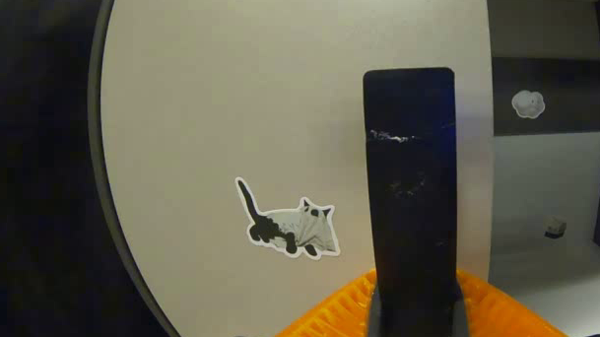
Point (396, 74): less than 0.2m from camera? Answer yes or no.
Yes.
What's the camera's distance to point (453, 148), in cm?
9.0
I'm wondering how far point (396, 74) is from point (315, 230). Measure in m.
0.098
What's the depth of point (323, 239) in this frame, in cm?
15.8
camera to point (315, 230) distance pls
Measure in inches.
6.2
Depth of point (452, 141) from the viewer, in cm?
8.9
